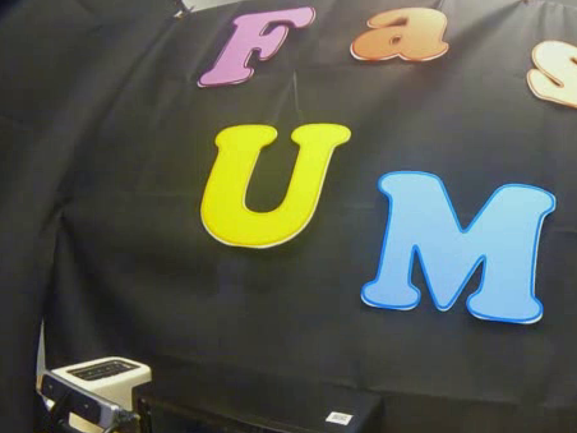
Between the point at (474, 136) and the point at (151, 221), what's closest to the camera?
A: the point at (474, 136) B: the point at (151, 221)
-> A
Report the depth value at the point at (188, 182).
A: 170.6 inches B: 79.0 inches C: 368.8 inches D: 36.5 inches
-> D
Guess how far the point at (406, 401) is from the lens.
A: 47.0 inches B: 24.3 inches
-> B
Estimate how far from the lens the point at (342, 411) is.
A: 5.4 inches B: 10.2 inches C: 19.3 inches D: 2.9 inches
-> C
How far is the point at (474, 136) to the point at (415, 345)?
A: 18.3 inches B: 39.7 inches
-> A
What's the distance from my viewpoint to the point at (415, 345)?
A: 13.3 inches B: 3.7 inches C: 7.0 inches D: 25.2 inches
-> D
